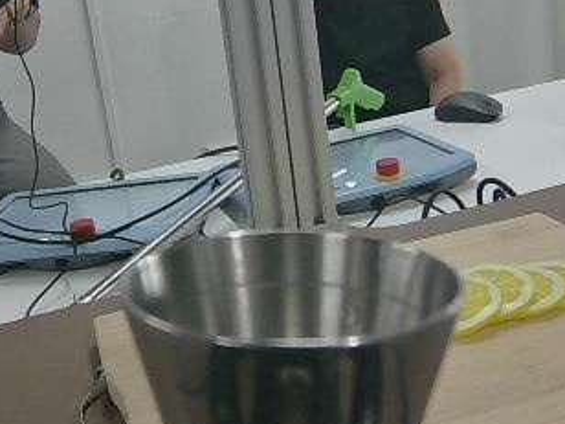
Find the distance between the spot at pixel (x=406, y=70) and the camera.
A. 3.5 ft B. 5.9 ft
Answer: B.
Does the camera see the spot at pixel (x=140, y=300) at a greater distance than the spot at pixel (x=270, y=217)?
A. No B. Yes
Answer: A.
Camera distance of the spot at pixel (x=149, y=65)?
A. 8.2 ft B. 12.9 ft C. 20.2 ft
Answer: A.
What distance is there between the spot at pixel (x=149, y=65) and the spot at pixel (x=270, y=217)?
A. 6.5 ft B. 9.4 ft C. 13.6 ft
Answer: A.
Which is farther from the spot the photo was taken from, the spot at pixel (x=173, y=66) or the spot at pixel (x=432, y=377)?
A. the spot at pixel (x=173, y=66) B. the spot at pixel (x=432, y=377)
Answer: A.
